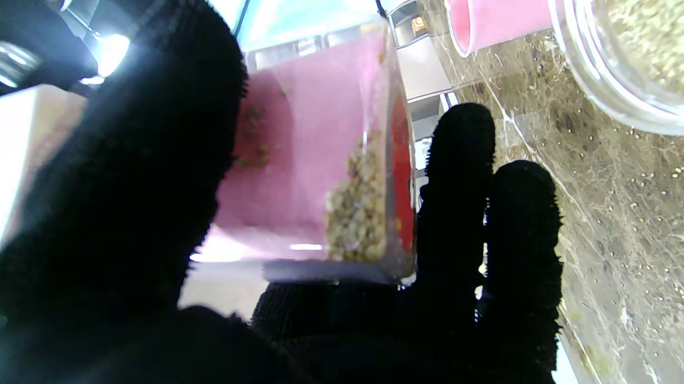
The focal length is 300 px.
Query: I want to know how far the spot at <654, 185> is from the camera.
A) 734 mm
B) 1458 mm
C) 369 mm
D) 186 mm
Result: D) 186 mm
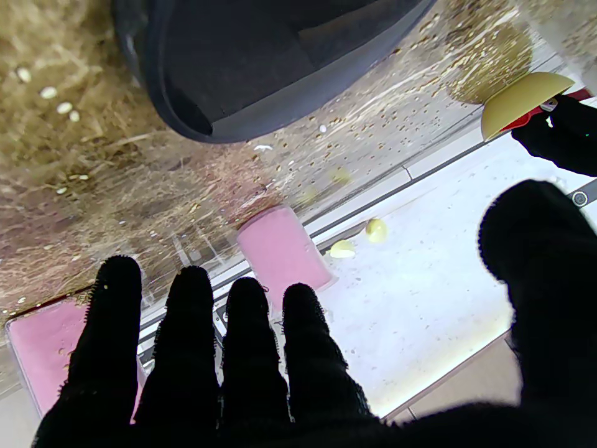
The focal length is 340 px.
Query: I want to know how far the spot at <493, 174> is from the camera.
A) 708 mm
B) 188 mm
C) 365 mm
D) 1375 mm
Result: A) 708 mm
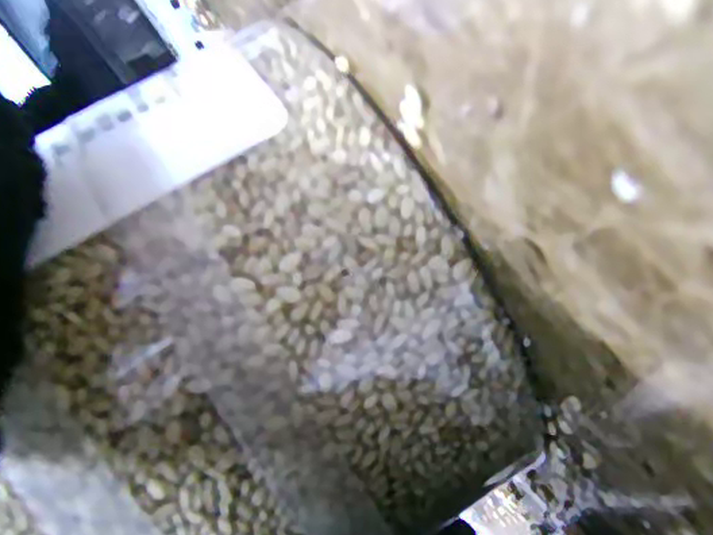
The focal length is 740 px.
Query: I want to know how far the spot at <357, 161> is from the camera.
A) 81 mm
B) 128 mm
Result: A) 81 mm
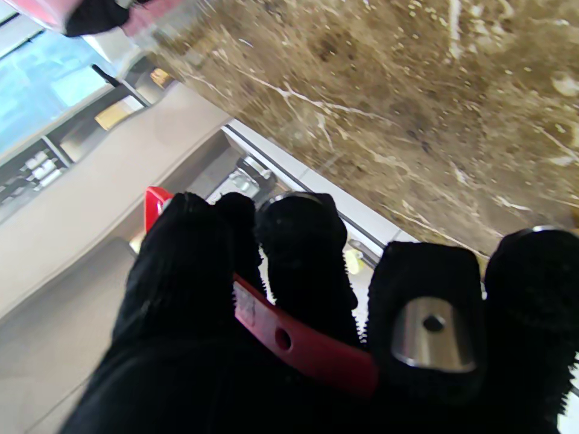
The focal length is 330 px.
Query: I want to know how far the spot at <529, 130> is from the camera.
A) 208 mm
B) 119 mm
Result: A) 208 mm
